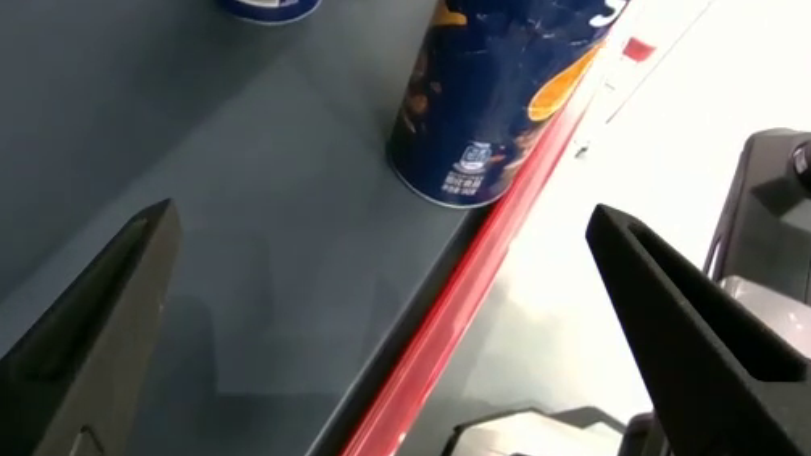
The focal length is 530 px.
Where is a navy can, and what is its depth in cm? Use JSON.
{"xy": [532, 0], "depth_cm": 17.1}
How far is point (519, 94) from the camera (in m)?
0.200
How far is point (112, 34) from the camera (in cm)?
28.8
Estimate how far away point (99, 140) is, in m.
0.253
